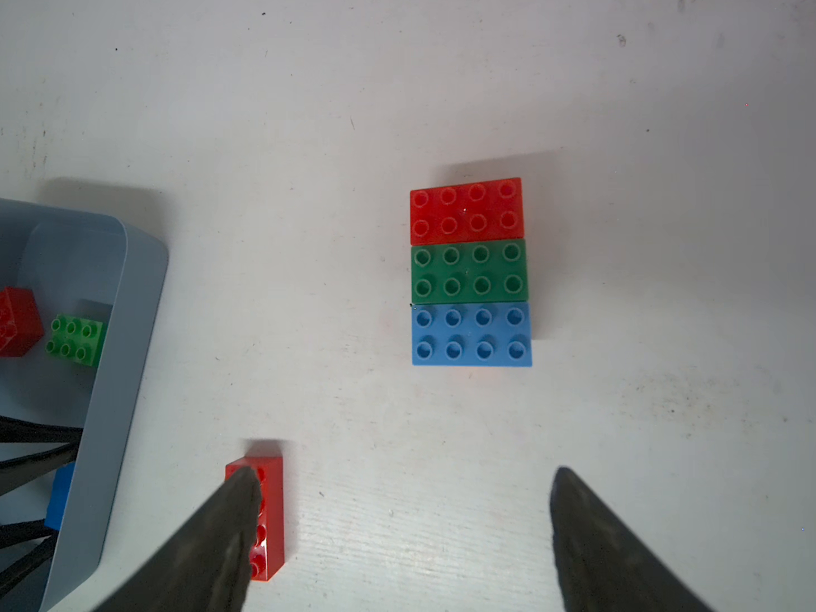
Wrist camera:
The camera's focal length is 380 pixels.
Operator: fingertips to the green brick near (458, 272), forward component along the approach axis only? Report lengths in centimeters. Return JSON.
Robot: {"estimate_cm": 12.4}
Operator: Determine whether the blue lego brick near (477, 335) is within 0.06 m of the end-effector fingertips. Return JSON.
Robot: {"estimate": false}
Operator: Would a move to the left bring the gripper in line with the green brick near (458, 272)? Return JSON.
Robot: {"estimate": false}
